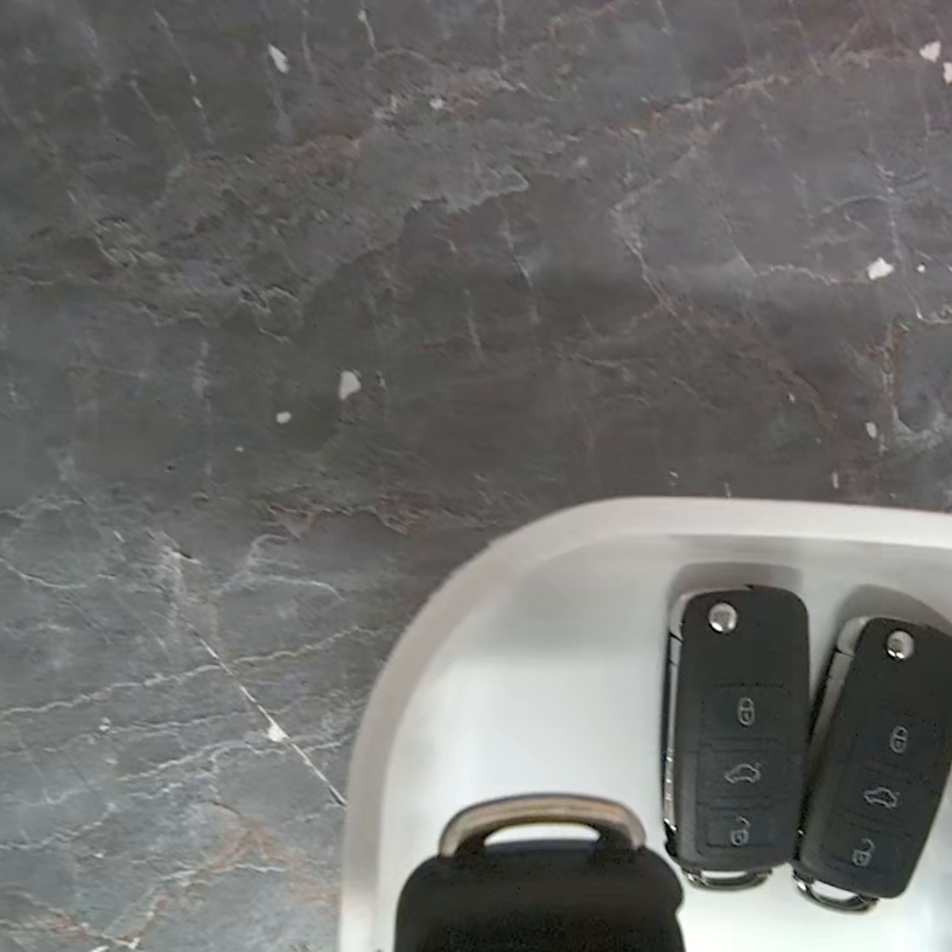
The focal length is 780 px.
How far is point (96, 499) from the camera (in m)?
0.174
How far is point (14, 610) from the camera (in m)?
0.173
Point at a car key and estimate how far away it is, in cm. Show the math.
Position in the image: (900, 678)
Endpoints: (813, 751), (946, 783)
Span in the image = sqrt((946 - 813)**2 + (783 - 751)**2) = 137 px
True span ~ 3.4 cm
Depth = focal length * true span / span in the image = 780 * 3.4 / 137 = 19.4 cm
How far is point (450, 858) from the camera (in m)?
0.089
